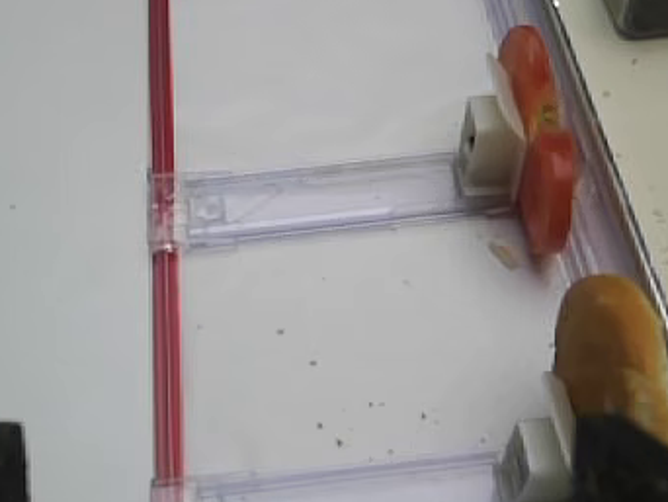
What depth does the camera see the spot at x=88, y=118 at, in millimetres?
Answer:
About 439 millimeters
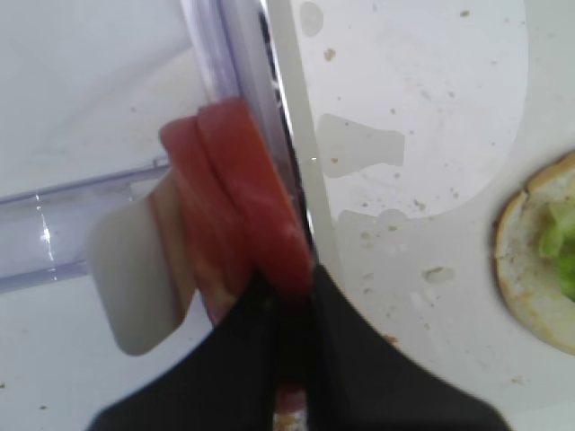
What depth does the camera see the spot at x=82, y=80 at, in millimetres?
Answer:
About 145 millimeters
